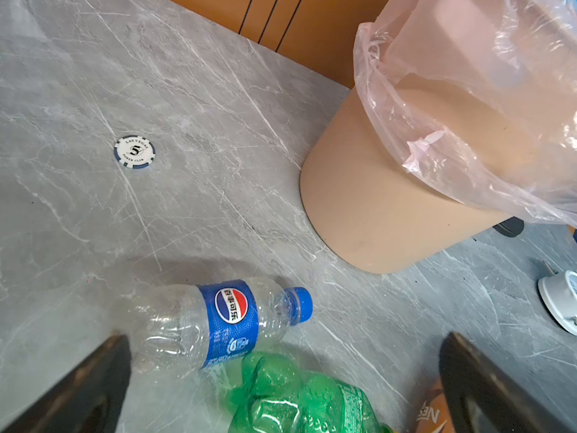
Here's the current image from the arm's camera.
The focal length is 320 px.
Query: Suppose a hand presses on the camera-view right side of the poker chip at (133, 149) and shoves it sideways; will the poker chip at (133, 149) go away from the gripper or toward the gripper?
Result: Away from the gripper.
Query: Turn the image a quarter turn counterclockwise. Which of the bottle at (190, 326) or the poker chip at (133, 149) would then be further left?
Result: The poker chip.
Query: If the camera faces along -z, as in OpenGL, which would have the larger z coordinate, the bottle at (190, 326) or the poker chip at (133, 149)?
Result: The bottle.
